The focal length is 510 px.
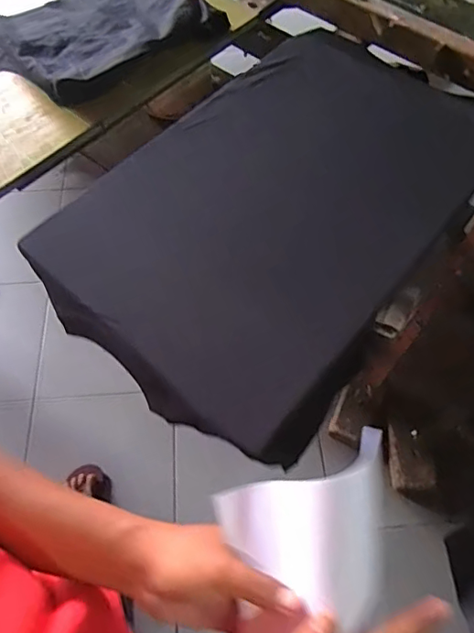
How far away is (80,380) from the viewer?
4.885 feet

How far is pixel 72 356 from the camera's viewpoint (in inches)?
60.69

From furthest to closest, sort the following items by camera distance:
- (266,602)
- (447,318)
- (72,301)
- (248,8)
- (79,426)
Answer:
(447,318)
(79,426)
(248,8)
(72,301)
(266,602)

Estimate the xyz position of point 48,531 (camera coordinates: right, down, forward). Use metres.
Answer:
(-0.136, 0.154, 0.385)

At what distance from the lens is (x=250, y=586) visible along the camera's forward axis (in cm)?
35.4

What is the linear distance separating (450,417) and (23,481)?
1.061 m

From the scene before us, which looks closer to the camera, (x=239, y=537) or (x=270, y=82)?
(x=239, y=537)

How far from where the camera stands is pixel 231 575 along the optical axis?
1.165ft

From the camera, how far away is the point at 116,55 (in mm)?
742

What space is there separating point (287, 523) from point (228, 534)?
4.6 centimetres

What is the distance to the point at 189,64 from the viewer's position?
31.35 inches

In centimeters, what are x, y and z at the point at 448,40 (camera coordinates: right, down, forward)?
(33.9, -44.1, 78.3)

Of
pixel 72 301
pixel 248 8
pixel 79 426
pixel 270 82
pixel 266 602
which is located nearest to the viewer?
pixel 266 602

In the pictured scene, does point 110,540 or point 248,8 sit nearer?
point 110,540

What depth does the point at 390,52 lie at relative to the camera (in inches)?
33.03

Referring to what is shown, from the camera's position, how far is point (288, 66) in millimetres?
778

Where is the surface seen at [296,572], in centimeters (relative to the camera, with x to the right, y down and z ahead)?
(3.9, 16.9, 36.2)

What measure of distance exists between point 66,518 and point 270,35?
2.919 ft

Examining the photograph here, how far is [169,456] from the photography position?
55.39 inches

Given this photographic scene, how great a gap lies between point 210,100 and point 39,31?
0.967 feet

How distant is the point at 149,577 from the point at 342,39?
0.863 m

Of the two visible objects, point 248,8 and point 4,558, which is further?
point 248,8

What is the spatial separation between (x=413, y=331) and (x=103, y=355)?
850 mm
